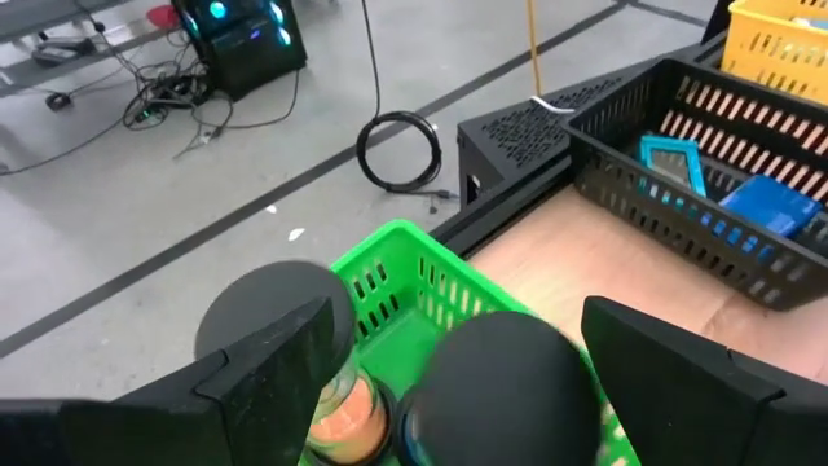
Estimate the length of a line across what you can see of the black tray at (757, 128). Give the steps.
Actual size ~ 11.2 cm
Opposite edges: (671, 249), (767, 89)
Size in pixels = sqrt((767 - 671)**2 + (249 - 89)**2) = 187 px
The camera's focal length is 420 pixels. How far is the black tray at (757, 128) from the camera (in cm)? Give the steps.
Depth = focal length * actual size / size in pixels = 420 * 11.2 / 187 = 25.2 cm
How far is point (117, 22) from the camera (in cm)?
228.3
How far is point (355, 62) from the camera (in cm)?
214.9
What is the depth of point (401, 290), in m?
0.21
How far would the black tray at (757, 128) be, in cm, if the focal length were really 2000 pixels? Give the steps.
Depth = focal length * actual size / size in pixels = 2000 * 11.2 / 187 = 119.8 cm
